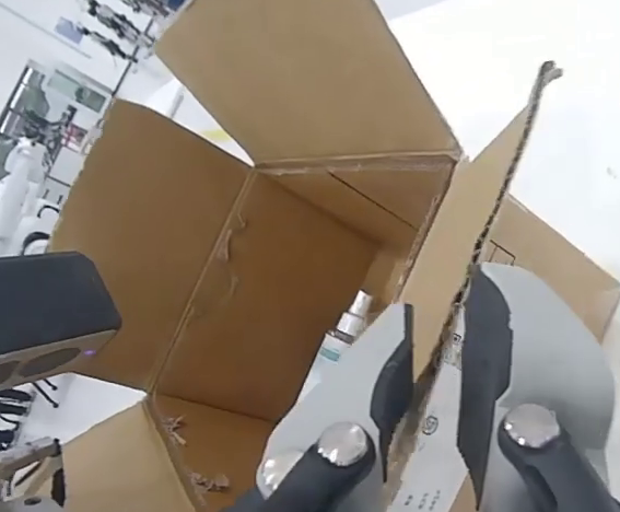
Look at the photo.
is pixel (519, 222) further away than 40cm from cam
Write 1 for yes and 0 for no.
0
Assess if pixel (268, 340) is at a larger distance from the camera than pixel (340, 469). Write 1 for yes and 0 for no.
1
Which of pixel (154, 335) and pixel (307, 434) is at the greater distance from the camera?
Pixel (154, 335).
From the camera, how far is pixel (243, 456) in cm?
42.9cm.
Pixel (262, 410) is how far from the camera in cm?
52.2cm.
